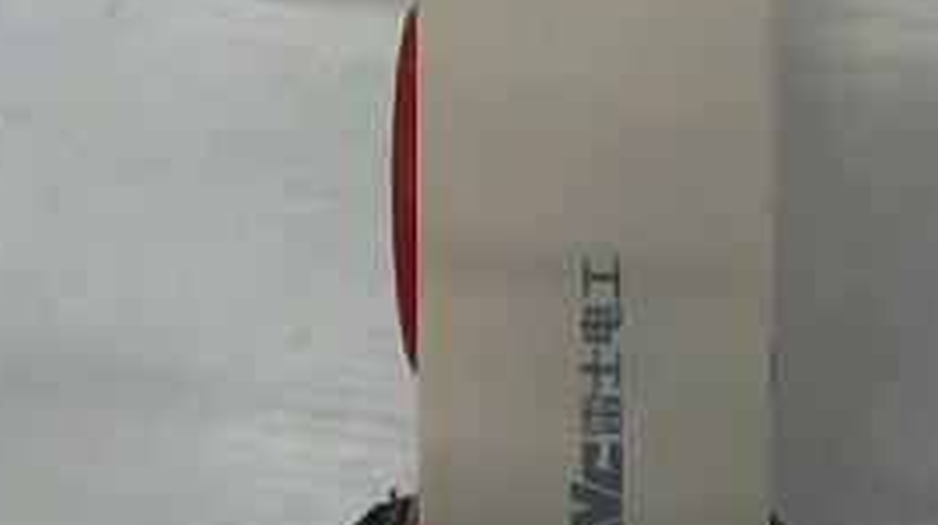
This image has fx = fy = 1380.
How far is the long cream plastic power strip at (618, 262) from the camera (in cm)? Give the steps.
Real span ≈ 2.7 cm
Opposite edges: (421, 260), (767, 264)
Span in pixels = √((767 − 421)² + (264 − 260)²) = 346 px
Distance from the camera = focal length × real span ÷ span in pixels = 1380 × 2.7 ÷ 346 = 10.8 cm
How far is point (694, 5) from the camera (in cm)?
10.8
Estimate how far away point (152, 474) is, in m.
0.197
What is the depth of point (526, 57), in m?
0.108
